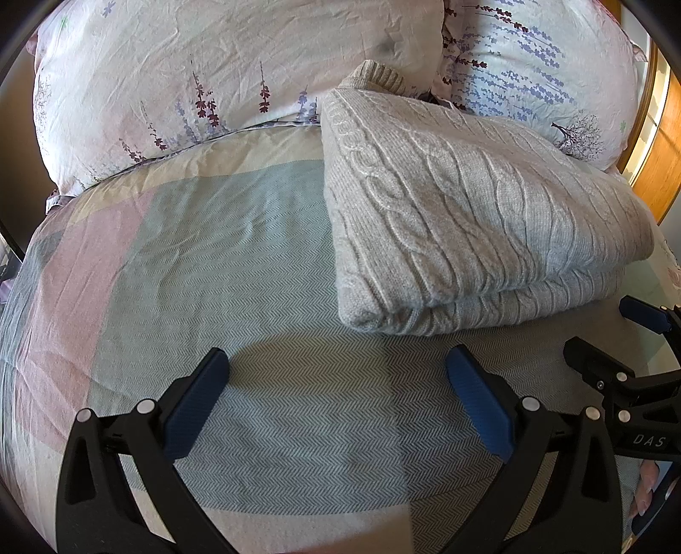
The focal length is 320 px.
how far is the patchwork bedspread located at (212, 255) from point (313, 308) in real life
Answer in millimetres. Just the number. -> 75
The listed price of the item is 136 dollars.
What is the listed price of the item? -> The listed price of the item is 136 dollars.
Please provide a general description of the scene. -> The view shows a bed covered with a fabric of large muted colour blocks, with pale floral pillows at the far end. A light-coloured cable-knit garment rests on the bed. Black gripper parts with blue pads are visible in the foreground.
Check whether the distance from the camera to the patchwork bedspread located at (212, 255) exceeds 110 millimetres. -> Yes.
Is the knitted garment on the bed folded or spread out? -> It is folded.
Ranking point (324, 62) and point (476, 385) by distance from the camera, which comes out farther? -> point (324, 62)
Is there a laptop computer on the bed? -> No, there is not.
